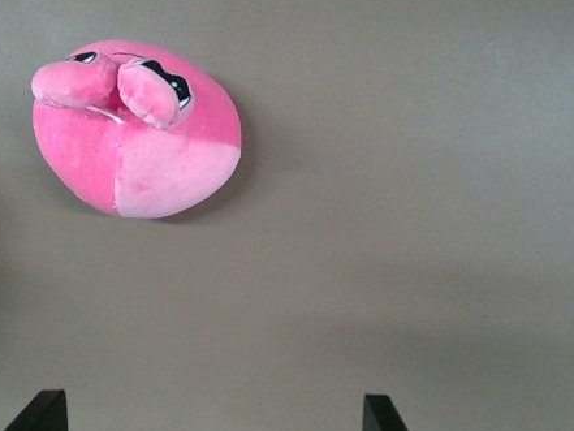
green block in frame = No
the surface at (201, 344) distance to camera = 56.7 centimetres
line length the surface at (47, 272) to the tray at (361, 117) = Tray not found
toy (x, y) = (136, 126)
